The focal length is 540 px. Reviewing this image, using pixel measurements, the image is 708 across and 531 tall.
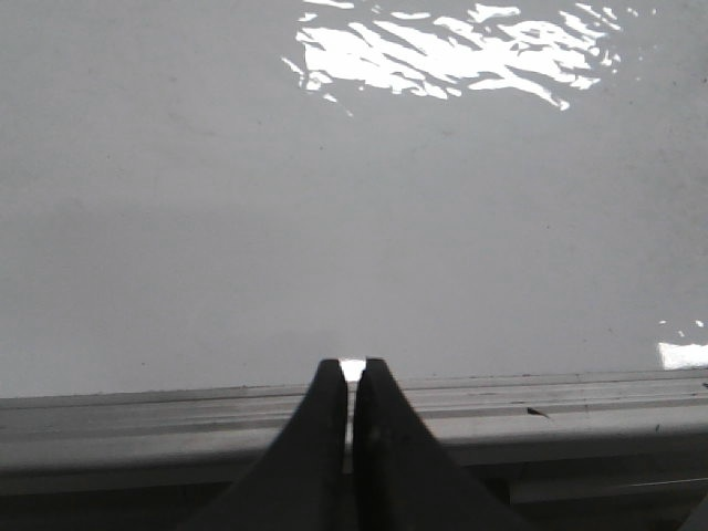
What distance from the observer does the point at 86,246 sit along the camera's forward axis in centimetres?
19.8

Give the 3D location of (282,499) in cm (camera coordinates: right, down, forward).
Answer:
(-0.9, 3.1, 6.6)

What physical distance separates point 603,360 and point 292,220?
0.124 metres

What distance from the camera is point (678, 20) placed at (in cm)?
23.8

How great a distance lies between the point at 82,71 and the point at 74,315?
3.61 inches

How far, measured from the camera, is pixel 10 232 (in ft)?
0.647

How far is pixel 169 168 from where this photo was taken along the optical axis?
0.205 metres

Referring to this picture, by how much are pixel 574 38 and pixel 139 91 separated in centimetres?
17.8

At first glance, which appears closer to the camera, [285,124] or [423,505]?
[423,505]

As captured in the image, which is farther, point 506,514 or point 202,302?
point 202,302

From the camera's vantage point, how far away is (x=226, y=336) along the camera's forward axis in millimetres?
190

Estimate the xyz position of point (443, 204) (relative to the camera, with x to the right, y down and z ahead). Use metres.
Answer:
(0.034, -0.015, 0.210)

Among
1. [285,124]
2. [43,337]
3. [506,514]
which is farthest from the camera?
[285,124]

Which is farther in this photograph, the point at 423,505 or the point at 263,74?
the point at 263,74

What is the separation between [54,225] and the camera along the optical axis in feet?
0.652

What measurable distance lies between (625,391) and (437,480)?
14.8 centimetres

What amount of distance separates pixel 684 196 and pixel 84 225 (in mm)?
228

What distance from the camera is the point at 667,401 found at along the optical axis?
0.191 metres

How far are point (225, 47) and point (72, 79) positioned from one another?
0.058 metres

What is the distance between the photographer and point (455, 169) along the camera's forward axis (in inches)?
8.36

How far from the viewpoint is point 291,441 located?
80 mm

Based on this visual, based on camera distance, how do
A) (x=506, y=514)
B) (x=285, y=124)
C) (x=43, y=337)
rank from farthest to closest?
(x=285, y=124)
(x=43, y=337)
(x=506, y=514)

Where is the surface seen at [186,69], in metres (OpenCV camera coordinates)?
(-0.065, -0.067, 0.210)
